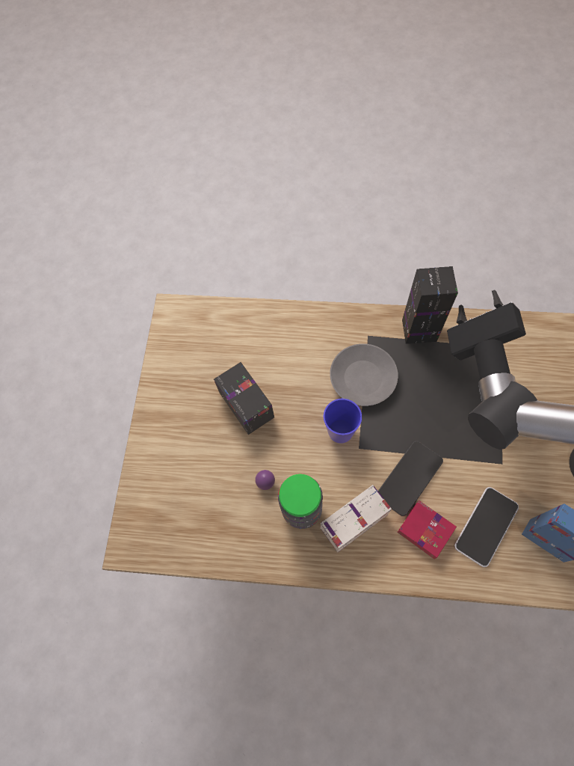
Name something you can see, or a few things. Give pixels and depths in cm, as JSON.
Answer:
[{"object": "box", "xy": [429, 304], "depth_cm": 117.0}, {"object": "jar", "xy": [300, 500], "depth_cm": 105.9}]

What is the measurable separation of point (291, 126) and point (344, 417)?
2002 millimetres

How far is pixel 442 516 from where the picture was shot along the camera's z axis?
1153 mm

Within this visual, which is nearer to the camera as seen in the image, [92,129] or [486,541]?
[486,541]

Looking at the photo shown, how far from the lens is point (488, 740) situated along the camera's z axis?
173.7cm

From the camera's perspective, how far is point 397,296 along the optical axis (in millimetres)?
2353

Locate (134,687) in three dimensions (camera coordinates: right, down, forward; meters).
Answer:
(-0.500, 0.993, 1.840)

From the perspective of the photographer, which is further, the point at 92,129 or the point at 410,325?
the point at 92,129

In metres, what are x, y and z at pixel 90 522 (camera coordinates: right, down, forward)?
(-0.718, 0.509, 2.054)

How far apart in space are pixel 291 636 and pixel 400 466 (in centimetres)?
96.3

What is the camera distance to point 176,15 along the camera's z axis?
310.2 cm

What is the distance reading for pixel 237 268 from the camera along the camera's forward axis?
244.6cm

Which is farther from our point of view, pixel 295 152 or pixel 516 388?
pixel 295 152

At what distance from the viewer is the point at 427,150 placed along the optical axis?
8.684 feet

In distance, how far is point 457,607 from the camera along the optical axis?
1.89m

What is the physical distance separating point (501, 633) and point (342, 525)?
3.577 ft

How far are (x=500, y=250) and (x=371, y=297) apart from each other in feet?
1.98

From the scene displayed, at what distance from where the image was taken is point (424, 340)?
1.33m
